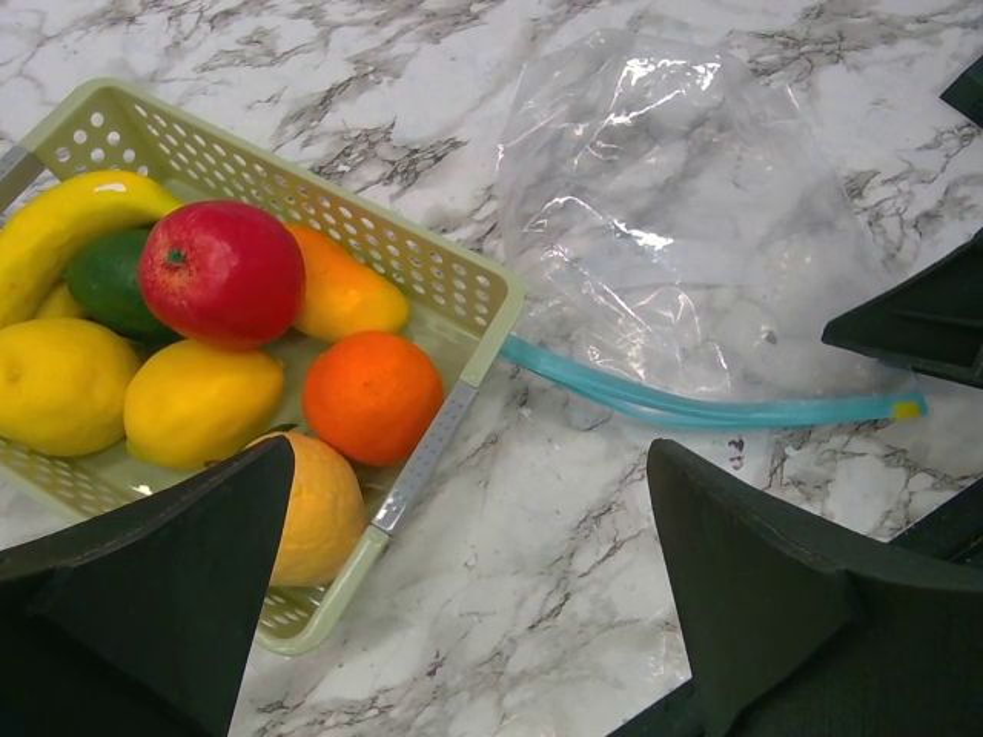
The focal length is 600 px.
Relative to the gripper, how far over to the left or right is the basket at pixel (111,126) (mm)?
230 mm left.
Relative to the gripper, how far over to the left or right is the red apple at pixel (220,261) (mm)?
121 mm left.
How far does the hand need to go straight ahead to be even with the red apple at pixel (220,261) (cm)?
13.7 cm.
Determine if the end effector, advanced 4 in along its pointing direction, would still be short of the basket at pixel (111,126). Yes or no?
Yes.
